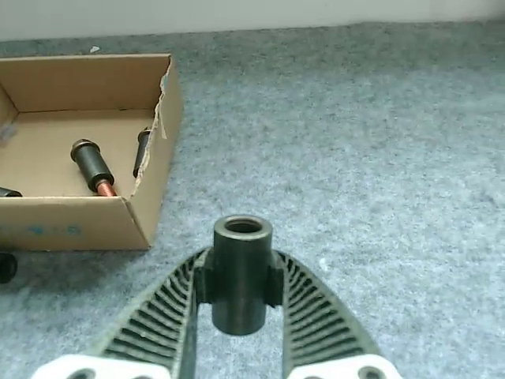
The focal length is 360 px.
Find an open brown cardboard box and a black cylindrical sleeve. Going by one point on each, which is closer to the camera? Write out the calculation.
Open brown cardboard box: at (72, 225), depth ~ 20.8 cm
Black cylindrical sleeve: at (242, 300), depth ~ 10.8 cm
Comparison: 10.8 < 20.8
Closer: black cylindrical sleeve
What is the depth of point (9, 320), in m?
0.202
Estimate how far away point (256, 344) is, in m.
0.189
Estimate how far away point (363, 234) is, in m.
0.230
